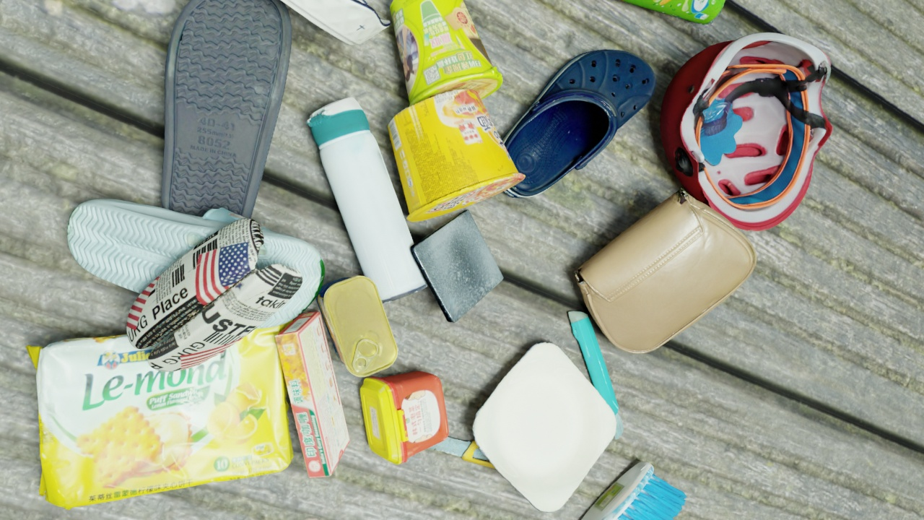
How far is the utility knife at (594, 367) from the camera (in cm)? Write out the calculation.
Edge pixels: (575, 311), (622, 433)
True size parallel to the image plane ≈ 17.0 cm
Size in the image = √((622 - 575)² + (433 - 311)²) = 131 px
Focal length ≈ 660 px
Depth = focal length × true size / size in the image = 660 × 17.0 / 131 = 85.6 cm
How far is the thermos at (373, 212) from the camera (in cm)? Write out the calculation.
Edge pixels: (330, 102), (403, 296)
True size parallel to the image plane ≈ 22.9 cm
Size in the image = √((403 - 330)² + (296 - 102)²) = 207 px
Depth = focal length × true size / size in the image = 660 × 22.9 / 207 = 73.0 cm
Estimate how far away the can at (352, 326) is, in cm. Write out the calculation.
Edge pixels: (341, 280), (376, 373)
True size parallel to the image plane ≈ 10.8 cm
Size in the image = √((376 - 341)² + (373 - 280)²) = 99 px
Depth = focal length × true size / size in the image = 660 × 10.8 / 99 = 72.0 cm
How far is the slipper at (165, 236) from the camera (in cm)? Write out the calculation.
Edge pixels: (69, 219), (318, 289)
True size parallel to the image plane ≈ 25.5 cm
Size in the image = √((318 - 69)² + (289 - 219)²) = 259 px
Depth = focal length × true size / size in the image = 660 × 25.5 / 259 = 65.0 cm
